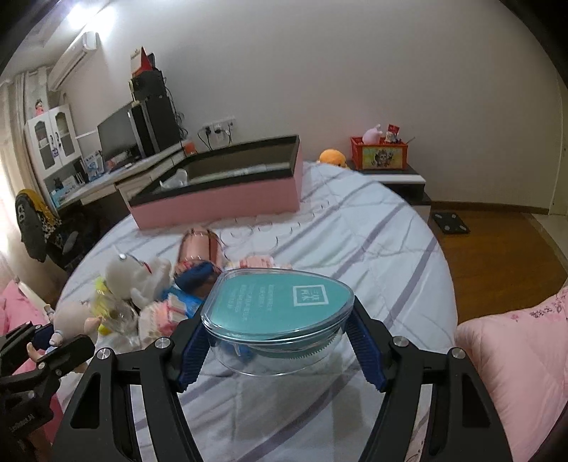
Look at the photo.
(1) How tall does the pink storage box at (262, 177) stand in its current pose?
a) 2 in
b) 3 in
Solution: a) 2 in
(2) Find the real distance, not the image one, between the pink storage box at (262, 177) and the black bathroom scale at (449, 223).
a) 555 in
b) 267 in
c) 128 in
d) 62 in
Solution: d) 62 in
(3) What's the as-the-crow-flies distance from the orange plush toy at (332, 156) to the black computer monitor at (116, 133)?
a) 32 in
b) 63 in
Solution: b) 63 in
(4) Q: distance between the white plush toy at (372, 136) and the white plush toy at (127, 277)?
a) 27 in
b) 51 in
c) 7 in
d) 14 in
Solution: b) 51 in
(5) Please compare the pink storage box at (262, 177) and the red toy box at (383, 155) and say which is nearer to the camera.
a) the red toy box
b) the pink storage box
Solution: b) the pink storage box
